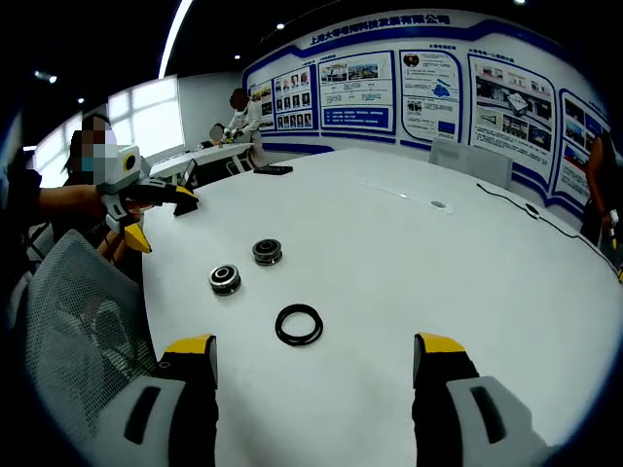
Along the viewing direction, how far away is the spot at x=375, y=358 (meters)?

Approx. 0.160 m.

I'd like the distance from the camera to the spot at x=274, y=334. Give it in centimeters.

Approx. 18.9 cm.

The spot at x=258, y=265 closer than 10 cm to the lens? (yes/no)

No.

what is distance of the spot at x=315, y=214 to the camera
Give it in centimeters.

Approx. 40.9 cm.

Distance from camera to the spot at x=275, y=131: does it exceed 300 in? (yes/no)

No.

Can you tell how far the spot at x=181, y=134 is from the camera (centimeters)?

Approx. 296.7 cm.

